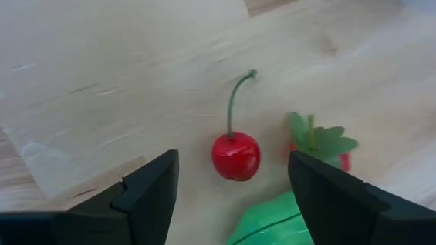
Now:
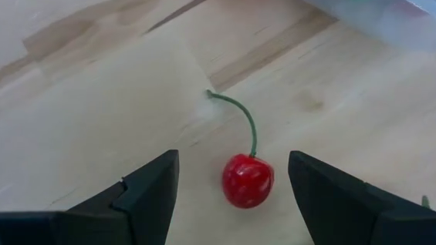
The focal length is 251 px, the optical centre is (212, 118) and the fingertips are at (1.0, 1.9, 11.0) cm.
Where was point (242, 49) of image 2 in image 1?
out of view
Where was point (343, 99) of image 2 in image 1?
[355, 49]
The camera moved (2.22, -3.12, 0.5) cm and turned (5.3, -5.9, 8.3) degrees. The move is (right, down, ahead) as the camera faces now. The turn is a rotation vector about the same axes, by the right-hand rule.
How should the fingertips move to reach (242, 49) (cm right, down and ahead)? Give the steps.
Same point in image 1: out of view, so can't triangulate
Estimated depth ≈ 12.9 cm
Right of the camera = (x - centre x) * depth / focal length = (242 - 212) * 12.9 / 251 = 1.5 cm
Down from the camera = (y - centre y) * depth / focal length = (49 - 118) * 12.9 / 251 = -3.5 cm
Offset = (right, down, depth) - fingertips = (1.5, -3.5, 12.9) - (1.0, 1.9, 11.0) = (0.5, -5.4, 1.9) cm
Would the fingertips close on that exact spot? no
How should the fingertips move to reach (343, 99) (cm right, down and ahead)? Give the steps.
Same point in image 1: (355, 49)
Lens distortion: small
Without the rotation = (355, 49) rotated by (-5.3, 5.9, -8.3) degrees = (377, 47)
Shift in y = 47 - 99 = -52 px
Pixels from centre = 47 - 118 = -71 px
Depth = (focal length * move down - pixels from centre * move ahead) / shift = (251 * (-3.12) - (-71) * 0.5) / (-52) = (-783.12 - (-35.5)) / (-52) = -747.62 / (-52) = 14.4 cm
Right of the camera = (x - centre x) * depth / focal length = (343 - 212) * 14.4 / 251 = 7.5 cm
Down from the camera = (y - centre y) * depth / focal length = (99 - 118) * 14.4 / 251 = -1.1 cm
Offset = (right, down, depth) - fingertips = (7.5, -1.1, 14.4) - (1.0, 1.9, 11.0) = (6.5, -3.0, 3.4) cm
Would the fingertips close on that exact spot? no
